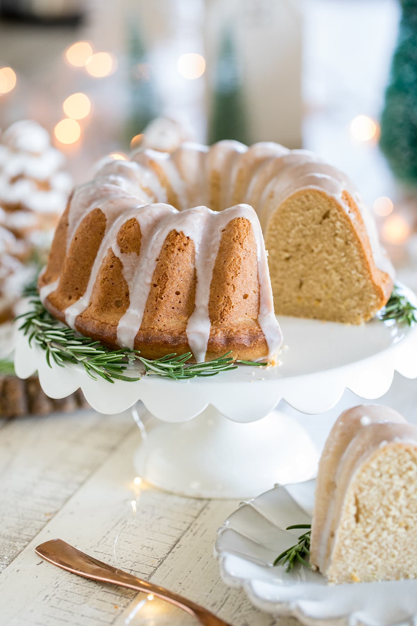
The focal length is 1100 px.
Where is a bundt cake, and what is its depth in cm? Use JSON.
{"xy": [237, 288], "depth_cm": 71.9}
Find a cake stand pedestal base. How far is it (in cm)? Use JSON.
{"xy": [226, 455], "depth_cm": 81.4}
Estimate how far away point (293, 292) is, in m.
0.82
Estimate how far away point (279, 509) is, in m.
0.72
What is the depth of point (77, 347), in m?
0.73
